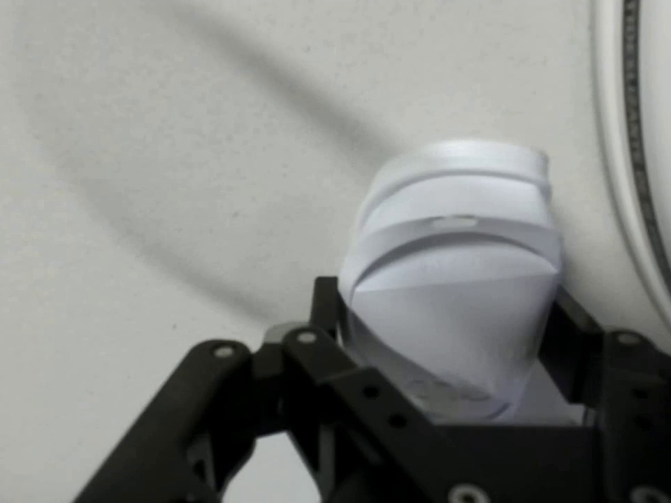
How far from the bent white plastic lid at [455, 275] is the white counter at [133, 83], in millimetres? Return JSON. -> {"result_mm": 102}
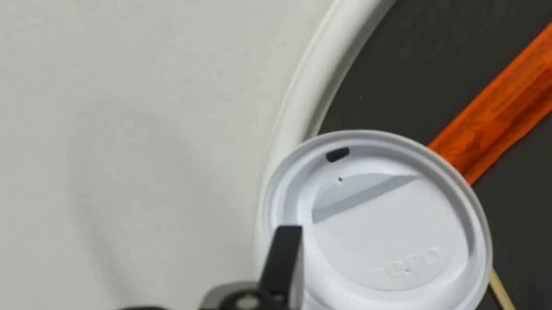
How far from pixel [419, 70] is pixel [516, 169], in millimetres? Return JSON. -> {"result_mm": 57}
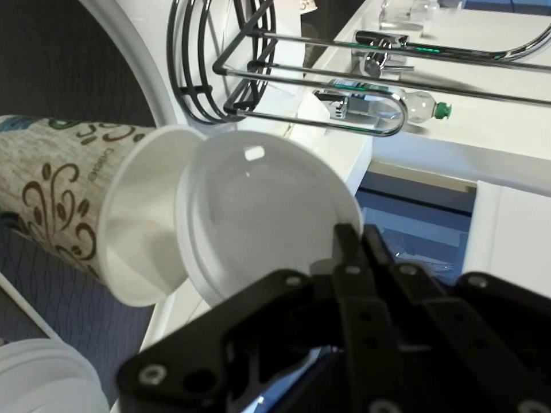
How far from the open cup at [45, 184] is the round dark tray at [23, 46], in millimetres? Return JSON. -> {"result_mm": 99}
